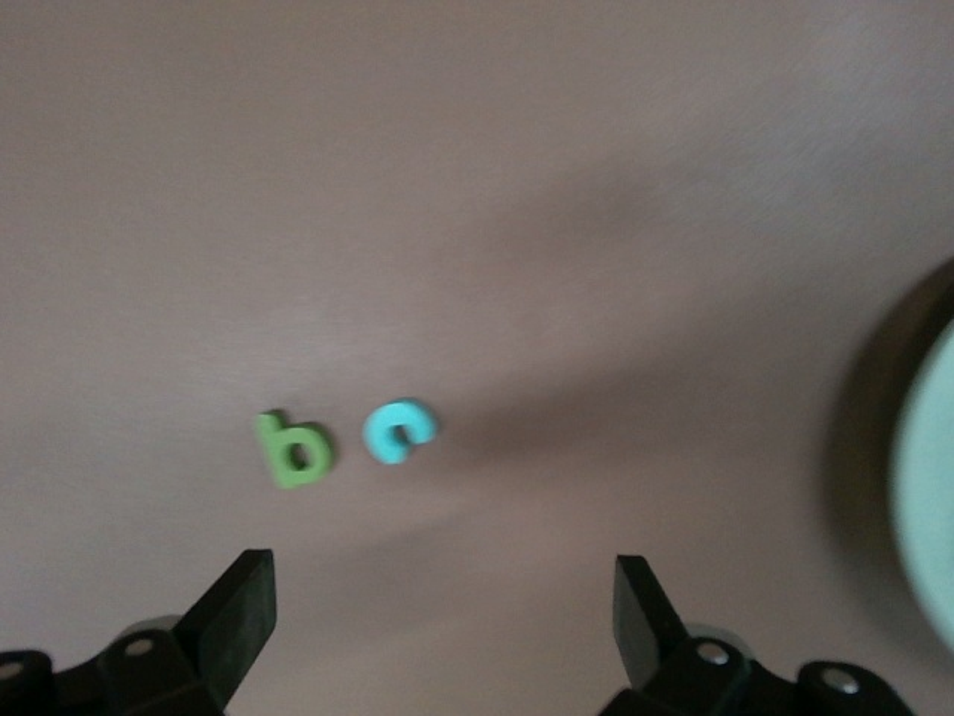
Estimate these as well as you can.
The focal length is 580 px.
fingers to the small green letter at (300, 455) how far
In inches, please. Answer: It measures 4.0 inches.
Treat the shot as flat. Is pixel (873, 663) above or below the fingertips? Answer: Pixel (873, 663) appears below the fingertips in the shot.
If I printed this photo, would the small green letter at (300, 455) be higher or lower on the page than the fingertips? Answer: The small green letter at (300, 455) is higher in the photo.
